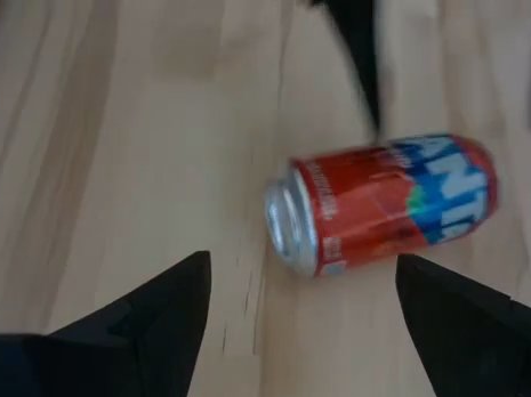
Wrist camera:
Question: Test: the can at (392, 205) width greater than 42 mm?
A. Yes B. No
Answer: A

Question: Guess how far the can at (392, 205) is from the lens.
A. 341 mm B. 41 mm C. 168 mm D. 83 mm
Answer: C

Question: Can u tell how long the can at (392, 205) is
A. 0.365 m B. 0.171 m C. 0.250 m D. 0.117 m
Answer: D

